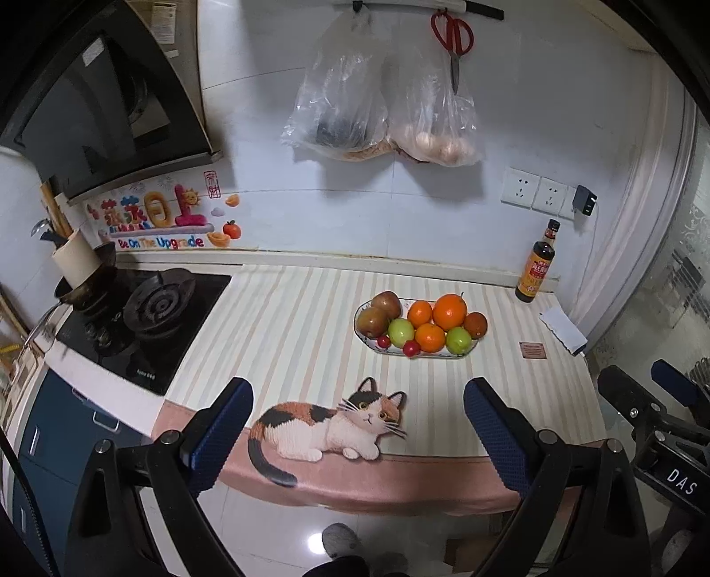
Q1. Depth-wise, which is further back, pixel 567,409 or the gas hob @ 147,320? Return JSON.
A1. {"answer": "gas hob @ 147,320"}

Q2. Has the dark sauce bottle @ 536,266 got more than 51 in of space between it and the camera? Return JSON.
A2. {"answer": false}

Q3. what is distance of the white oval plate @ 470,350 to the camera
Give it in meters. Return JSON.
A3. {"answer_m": 0.551}

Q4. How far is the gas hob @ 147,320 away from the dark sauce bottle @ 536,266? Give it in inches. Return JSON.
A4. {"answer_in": 40.6}

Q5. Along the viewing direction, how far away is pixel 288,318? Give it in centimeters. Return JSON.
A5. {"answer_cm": 62.0}

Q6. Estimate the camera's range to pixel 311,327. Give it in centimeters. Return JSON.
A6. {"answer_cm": 60.2}

